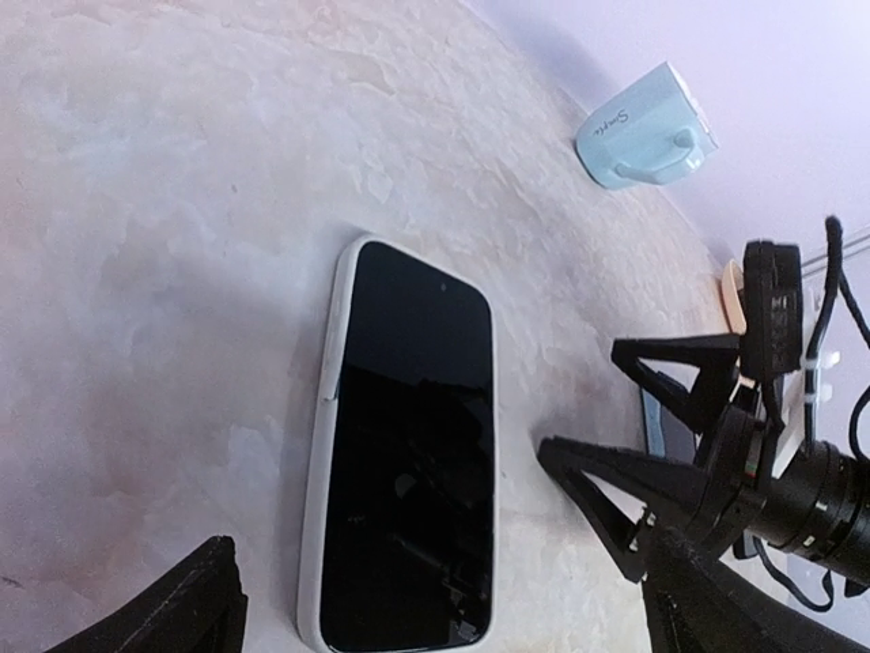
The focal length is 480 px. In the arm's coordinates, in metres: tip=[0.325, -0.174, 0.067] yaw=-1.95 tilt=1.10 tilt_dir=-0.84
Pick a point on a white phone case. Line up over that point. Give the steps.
White phone case: at (343, 289)
Spot straight below the gripper: (328, 559)
Gap right in the image ≈ -0.001 m
Gap up in the image ≈ 0.090 m
Image right, in the arm's axes = (cos(yaw), sin(yaw)) = (cos(-1.95), sin(-1.95)) = (-0.370, -0.929)
Image up, in the arm's axes = (-sin(yaw), cos(yaw)) = (0.929, -0.370)
Move = gap right × image right + gap up × image up = -0.001 × (-0.370, -0.929) + 0.090 × (0.929, -0.370) = (0.084, -0.032) m
Target = tip + move = (0.325, -0.174) + (0.084, -0.032) = (0.409, -0.206) m
Distance to move = √(0.084² + (-0.032)²) = 0.090 m
Lined up before moving (within 0.02 m)? 0.090 ≥ 0.02, so no
